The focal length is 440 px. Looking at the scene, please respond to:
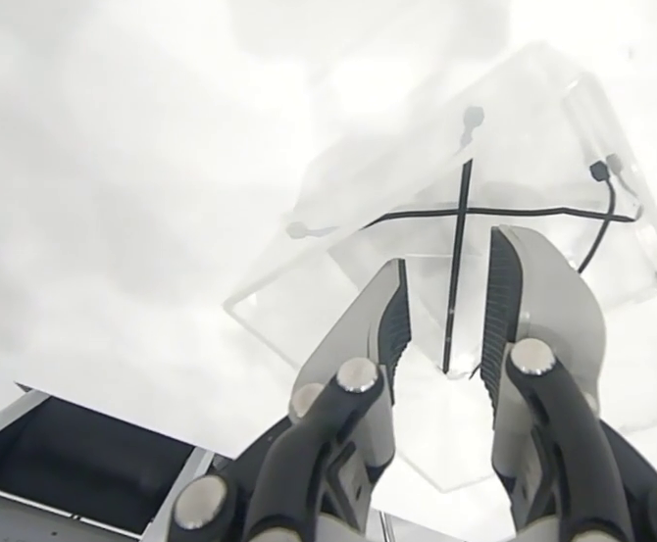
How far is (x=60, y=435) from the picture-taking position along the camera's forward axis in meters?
0.631

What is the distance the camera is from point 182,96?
0.438 feet

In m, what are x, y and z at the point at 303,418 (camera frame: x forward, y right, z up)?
(0.083, -0.003, -0.026)

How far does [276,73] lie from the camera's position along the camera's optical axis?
4.77 inches

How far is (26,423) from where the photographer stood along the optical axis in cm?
61.7

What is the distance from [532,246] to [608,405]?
0.378 ft

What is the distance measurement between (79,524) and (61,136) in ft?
2.048

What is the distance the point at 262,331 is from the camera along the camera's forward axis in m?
0.185

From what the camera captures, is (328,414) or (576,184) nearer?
(328,414)

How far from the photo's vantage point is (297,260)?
158mm

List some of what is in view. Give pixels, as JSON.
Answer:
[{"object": "zip tie", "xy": [455, 301]}, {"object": "clear stand", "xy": [652, 351]}]

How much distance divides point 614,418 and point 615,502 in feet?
0.453

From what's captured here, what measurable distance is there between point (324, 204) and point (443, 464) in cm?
15.1

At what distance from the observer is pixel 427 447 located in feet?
0.686

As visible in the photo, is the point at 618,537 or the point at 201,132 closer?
the point at 618,537

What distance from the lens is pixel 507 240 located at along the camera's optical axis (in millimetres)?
99

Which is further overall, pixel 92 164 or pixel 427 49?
pixel 92 164

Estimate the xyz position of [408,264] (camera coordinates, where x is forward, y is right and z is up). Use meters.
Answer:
(0.147, 0.028, 0.002)
